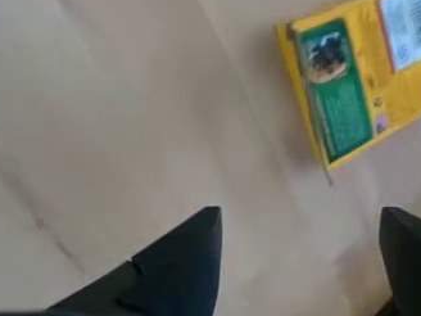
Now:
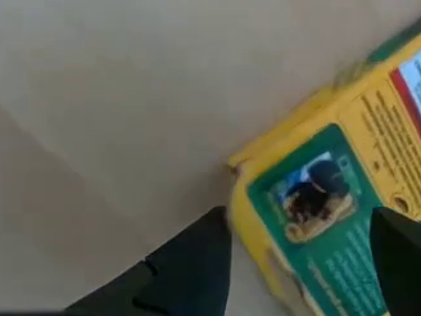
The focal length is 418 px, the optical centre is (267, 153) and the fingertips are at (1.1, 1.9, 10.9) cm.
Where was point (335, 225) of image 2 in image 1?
[333, 80]
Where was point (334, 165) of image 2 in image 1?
[339, 42]
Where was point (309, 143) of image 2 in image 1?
[328, 23]
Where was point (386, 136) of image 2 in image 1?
[367, 37]
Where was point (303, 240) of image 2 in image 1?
[316, 82]
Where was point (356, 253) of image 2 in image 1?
[341, 103]
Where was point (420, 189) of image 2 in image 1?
[381, 77]
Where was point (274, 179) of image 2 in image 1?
[306, 37]
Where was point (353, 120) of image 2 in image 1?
[352, 19]
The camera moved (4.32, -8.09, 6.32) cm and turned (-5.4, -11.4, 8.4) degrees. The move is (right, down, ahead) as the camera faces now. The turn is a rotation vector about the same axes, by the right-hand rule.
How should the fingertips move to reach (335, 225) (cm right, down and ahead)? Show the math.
Match in image 1: (333, 80)
Lens distortion: small
Corrected for the turn = (333, 80) rotated by (5.4, 11.4, -8.4) degrees = (409, 18)
Shift in y = 18 - 225 = -207 px
Pixels from centre = 18 - 153 = -135 px
Depth = (focal length * move down - pixels from centre * move ahead) / shift = (418 * (-8.09) - (-135) * 6.32) / (-207) = (-3381.62 - (-853.2)) / (-207) = -2528.42 / (-207) = 12.2 cm
Right of the camera = (x - centre x) * depth / focal length = (335 - 267) * 12.2 / 418 = 2.0 cm
Down from the camera = (y - centre y) * depth / focal length = (225 - 153) * 12.2 / 418 = 2.1 cm
Offset = (right, down, depth) - fingertips = (2.0, 2.1, 12.2) - (1.1, 1.9, 10.9) = (0.9, 0.2, 1.3) cm
Between the fingers? maybe
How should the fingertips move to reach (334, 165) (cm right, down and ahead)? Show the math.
Match in image 1: (339, 42)
Lens distortion: small
Corrected for the turn = (339, 42) rotated by (5.4, 11.4, -8.4) degrees = (411, -25)
Shift in y = -25 - 165 = -190 px
Pixels from centre = -25 - 153 = -178 px
Depth = (focal length * move down - pixels from centre * move ahead) / shift = (418 * (-8.09) - (-178) * 6.32) / (-190) = (-3381.62 - (-1124.96)) / (-190) = -2256.66 / (-190) = 11.9 cm
Right of the camera = (x - centre x) * depth / focal length = (334 - 267) * 11.9 / 418 = 1.9 cm
Down from the camera = (y - centre y) * depth / focal length = (165 - 153) * 11.9 / 418 = 0.3 cm
Offset = (right, down, depth) - fingertips = (1.9, 0.3, 11.9) - (1.1, 1.9, 10.9) = (0.8, -1.6, 1.0) cm
Between the fingers? maybe
